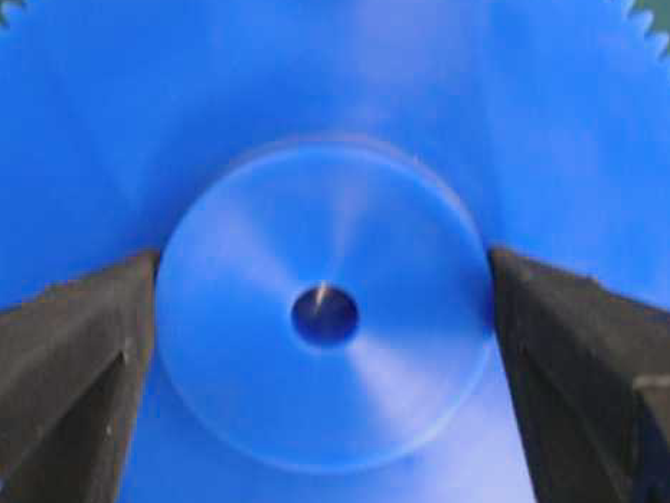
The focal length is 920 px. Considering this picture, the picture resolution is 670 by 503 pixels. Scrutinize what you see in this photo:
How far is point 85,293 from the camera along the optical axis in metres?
0.135

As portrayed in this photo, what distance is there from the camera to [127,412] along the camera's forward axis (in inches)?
5.75

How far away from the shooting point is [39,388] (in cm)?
11.1

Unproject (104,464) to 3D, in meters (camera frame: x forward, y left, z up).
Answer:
(0.136, 0.034, -0.031)

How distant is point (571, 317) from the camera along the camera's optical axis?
121 mm

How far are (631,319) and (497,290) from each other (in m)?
0.037

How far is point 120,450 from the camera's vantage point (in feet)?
0.472

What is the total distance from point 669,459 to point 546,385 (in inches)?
1.88

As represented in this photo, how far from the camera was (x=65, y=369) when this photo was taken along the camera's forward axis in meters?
0.118

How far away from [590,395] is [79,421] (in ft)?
0.242

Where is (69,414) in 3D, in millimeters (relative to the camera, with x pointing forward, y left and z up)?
(137, 39, -24)

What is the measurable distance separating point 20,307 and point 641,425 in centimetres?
8.4

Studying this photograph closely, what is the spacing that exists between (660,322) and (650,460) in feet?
0.086

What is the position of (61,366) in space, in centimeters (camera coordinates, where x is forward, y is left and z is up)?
(11.7, 3.5, -1.5)

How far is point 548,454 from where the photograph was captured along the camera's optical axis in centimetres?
13.4

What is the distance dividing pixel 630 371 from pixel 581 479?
3.2 cm

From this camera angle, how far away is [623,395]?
0.102m

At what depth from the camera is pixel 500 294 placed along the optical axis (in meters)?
0.153
